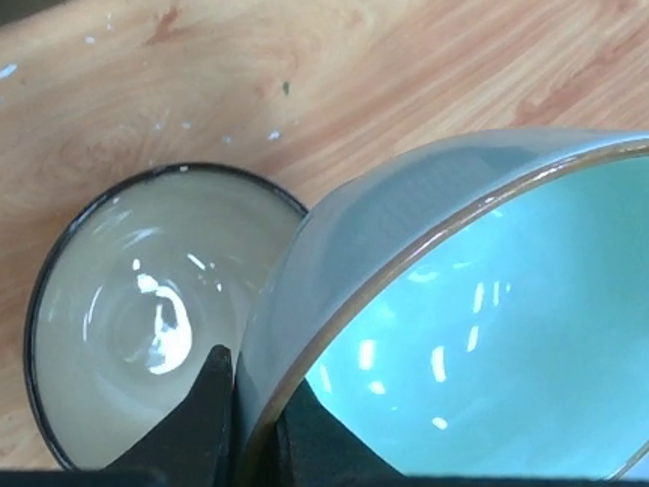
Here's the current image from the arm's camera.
Find the distance between the point at <62, 289> and the camera. I need it in meters. No need to be exact. Leave out the unit. 0.22
Between the point at <256, 442> and the point at <208, 322>, how much farther out is the latter? I need it in meters. No need to be exact. Leave out the unit. 0.19
What's the depth to the point at <27, 441>? I need it in meters. No need to be exact. Leave out the unit. 0.25
Tell me how far into the scene the point at <469, 450> sits, measured from the camera. I need it in meters. No need to be exact. Leave out the unit. 0.17
what depth is the point at <167, 332> at
I need it in meters. No need to be exact. Leave out the unit. 0.28
